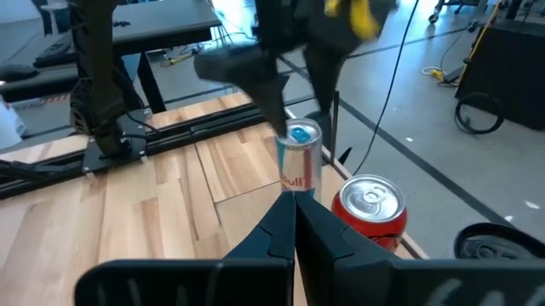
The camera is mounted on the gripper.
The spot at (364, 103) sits 2.3 m from the camera.
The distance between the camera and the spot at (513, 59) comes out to 1.7 m.
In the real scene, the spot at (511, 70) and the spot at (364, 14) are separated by 2.2 m, point to point.
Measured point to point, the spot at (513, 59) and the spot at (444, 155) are 0.7 m apart.
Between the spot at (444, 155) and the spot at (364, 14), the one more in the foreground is the spot at (364, 14).
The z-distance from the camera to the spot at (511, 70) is 1.8 m.
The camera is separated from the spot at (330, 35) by 0.2 m.
